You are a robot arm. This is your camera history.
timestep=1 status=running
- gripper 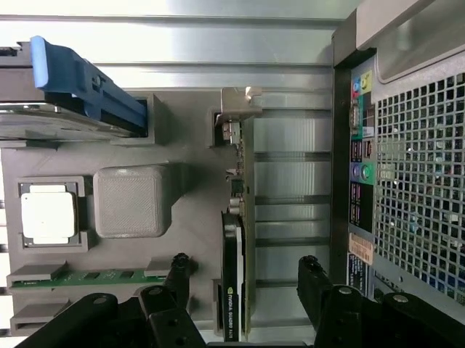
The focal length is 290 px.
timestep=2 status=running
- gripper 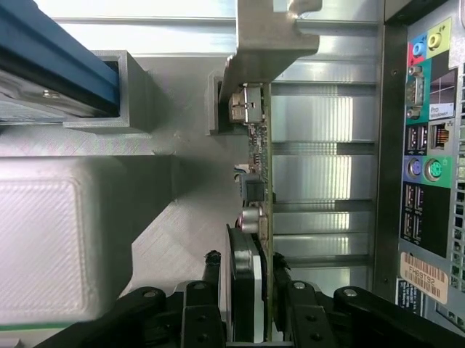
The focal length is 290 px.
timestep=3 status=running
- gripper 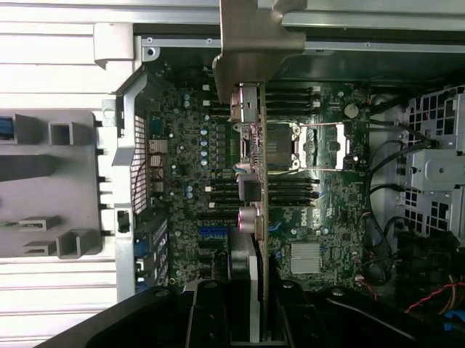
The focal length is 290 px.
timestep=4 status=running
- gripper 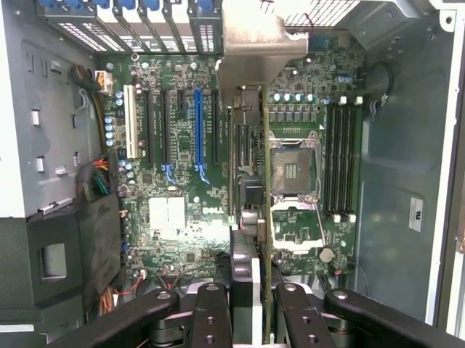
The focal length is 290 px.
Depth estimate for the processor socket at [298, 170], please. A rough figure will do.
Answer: roughly 36 centimeters
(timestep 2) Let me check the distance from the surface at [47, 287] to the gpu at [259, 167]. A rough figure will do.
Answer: roughly 9 centimeters
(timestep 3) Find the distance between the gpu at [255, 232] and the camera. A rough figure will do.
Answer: roughly 13 centimeters
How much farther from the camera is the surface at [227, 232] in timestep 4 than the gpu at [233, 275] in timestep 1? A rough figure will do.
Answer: 19 centimeters
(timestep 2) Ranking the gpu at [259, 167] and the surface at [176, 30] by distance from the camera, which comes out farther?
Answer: the surface at [176, 30]
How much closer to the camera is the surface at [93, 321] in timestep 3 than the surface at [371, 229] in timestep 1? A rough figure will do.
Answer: 13 centimeters
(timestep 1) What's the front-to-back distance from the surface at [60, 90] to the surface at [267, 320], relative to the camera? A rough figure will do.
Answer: roughly 18 centimeters
